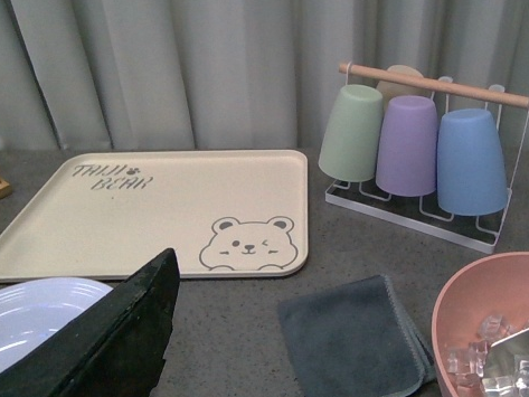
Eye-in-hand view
<question>Tell me how to nudge the arm so it's aiming right at the grey cloth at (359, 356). In m, please.</question>
<answer>About 0.030 m right and 0.290 m down.</answer>
<question>What forward distance along the approach axis separates the fingertips from the grey cloth in m?</question>
<answer>Approximately 0.187 m.</answer>
